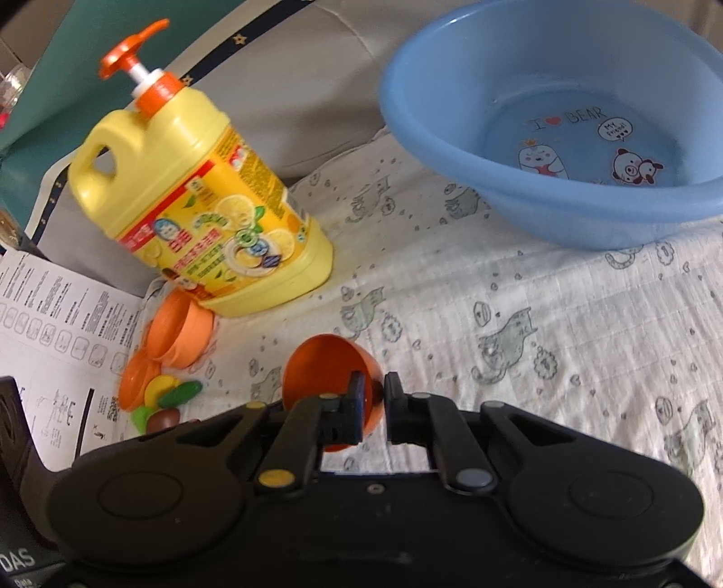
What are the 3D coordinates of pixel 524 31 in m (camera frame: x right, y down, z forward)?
(0.137, -0.243, 0.210)

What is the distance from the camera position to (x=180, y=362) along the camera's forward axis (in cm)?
30.9

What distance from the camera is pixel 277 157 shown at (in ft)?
1.10

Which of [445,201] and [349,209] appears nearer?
[445,201]

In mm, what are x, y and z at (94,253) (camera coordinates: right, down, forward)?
(-518, -83, 457)

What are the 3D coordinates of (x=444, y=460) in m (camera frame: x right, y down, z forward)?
(0.014, 0.033, 0.062)

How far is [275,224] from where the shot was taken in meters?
0.23

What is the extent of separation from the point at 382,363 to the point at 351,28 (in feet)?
1.00

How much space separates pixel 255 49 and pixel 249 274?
0.792 feet

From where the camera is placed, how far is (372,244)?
0.28 metres

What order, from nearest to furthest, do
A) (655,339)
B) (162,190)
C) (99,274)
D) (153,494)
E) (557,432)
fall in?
1. (153,494)
2. (557,432)
3. (655,339)
4. (162,190)
5. (99,274)

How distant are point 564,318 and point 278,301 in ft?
0.75

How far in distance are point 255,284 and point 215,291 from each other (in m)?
0.04

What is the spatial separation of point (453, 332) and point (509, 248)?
70 mm

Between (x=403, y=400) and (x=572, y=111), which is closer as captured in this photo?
(x=403, y=400)

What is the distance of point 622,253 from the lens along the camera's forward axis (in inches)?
6.73

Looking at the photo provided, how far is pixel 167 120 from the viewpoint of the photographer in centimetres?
15.5

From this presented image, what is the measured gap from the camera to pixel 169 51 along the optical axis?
0.24 metres

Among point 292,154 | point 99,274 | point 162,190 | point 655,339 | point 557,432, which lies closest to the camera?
point 557,432

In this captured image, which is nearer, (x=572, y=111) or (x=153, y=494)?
(x=153, y=494)

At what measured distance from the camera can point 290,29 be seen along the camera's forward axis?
0.24m

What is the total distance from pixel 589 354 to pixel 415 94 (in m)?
0.20

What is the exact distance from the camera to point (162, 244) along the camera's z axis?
226 mm
